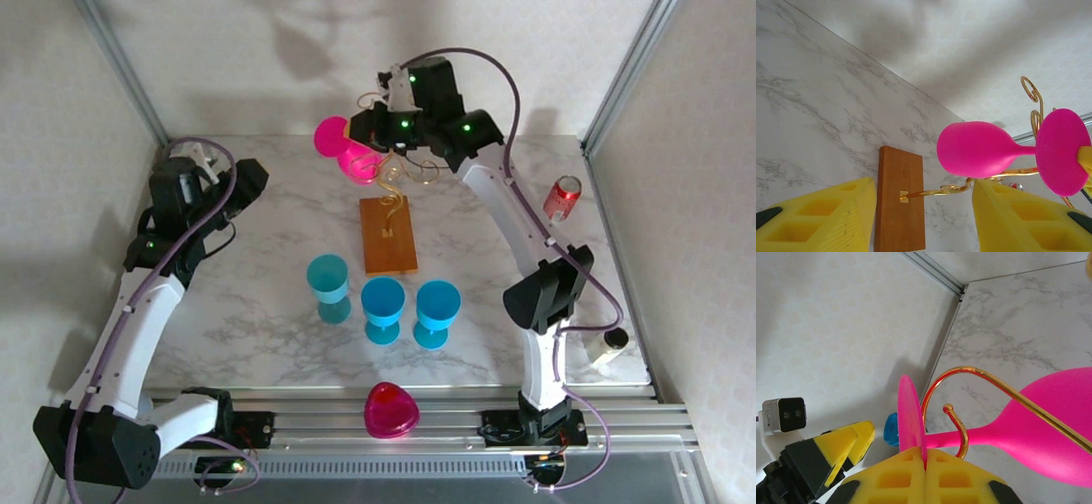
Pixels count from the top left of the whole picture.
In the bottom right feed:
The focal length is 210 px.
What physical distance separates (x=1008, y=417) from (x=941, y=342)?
0.675m

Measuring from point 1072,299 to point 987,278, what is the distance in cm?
27.5

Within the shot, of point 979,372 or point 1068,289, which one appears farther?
point 1068,289

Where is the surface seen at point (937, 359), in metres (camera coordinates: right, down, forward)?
(0.045, -0.072, 0.716)

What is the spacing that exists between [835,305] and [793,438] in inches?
16.17

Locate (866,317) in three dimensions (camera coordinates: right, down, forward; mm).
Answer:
(-169, -182, 606)

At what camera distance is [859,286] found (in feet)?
1.882

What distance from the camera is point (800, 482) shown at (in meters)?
0.216

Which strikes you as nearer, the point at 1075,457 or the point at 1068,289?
the point at 1075,457

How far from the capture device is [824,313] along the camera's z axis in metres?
0.542

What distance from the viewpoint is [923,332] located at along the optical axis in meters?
0.725

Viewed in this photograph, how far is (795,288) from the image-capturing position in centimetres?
49.4

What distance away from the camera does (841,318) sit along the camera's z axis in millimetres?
569

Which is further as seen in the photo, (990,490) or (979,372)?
(979,372)

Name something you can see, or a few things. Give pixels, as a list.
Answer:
- pink plastic wine glass (1050, 447)

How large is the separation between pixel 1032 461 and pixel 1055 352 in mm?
363

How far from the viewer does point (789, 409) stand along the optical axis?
25.1 cm

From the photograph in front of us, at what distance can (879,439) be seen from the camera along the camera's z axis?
0.734 meters
